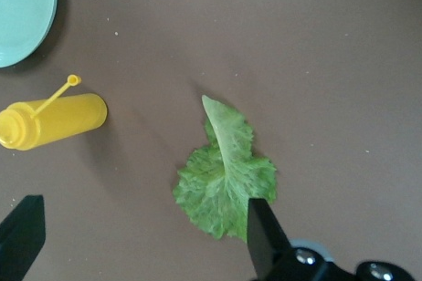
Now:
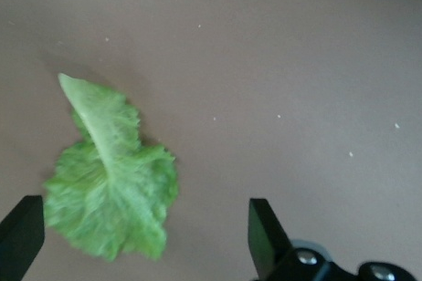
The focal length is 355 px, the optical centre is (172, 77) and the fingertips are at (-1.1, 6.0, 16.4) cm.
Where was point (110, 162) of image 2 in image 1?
[228, 163]
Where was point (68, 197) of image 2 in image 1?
[195, 183]
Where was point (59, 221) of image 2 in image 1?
[184, 201]
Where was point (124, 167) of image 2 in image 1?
[238, 168]
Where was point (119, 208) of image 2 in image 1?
[229, 199]
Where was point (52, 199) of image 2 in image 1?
[183, 183]
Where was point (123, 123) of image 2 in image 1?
[241, 136]
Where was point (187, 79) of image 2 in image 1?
[293, 111]
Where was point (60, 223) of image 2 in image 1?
[185, 202]
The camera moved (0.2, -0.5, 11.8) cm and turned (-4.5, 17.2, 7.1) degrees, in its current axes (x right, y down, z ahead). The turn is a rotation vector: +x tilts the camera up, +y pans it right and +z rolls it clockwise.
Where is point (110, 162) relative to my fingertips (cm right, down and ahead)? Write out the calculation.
Same point in image 1: (228, 163)
Lens distortion: small
Without the rotation = (228, 163) rotated by (4.5, -17.2, -7.1) degrees = (129, 133)
Parallax in y = 133 − 162 = -29 px
Pixels from centre = 133 − 77 = 56 px
Depth = (focal length × move down − pixels from centre × move ahead) ÷ parallax = (355 × (-0.5) − 56 × 11.8) ÷ (-29) = (-177.5 − 660.8) ÷ (-29) = -838.3 ÷ (-29) = 28.9 cm
Right of the camera = (x − centre x) × depth ÷ focal length = (110 − 172) × 28.9 ÷ 355 = -5.0 cm
Down from the camera = (y − centre y) × depth ÷ focal length = (162 − 77) × 28.9 ÷ 355 = 6.9 cm
Offset = (right, down, depth) − fingertips = (-5.0, 6.9, 28.9) − (-1.1, 6.0, 16.4) = (-3.9, 0.9, 12.5) cm
Between the fingers? no
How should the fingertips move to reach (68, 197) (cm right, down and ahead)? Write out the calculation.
Same point in image 1: (195, 183)
Lens distortion: small
Without the rotation = (195, 183) rotated by (4.5, -17.2, -7.1) degrees = (99, 158)
Parallax in y = 158 − 197 = -39 px
Pixels from centre = 158 − 77 = 81 px
Depth = (focal length × move down − pixels from centre × move ahead) ÷ parallax = (355 × (-0.5) − 81 × 11.8) ÷ (-39) = (-177.5 − 955.8) ÷ (-39) = -1133.3 ÷ (-39) = 29.1 cm
Right of the camera = (x − centre x) × depth ÷ focal length = (68 − 172) × 29.1 ÷ 355 = -8.5 cm
Down from the camera = (y − centre y) × depth ÷ focal length = (197 − 77) × 29.1 ÷ 355 = 9.8 cm
Offset = (right, down, depth) − fingertips = (-8.5, 9.8, 29.1) − (-1.1, 6.0, 16.4) = (-7.4, 3.8, 12.7) cm
Between the fingers? no
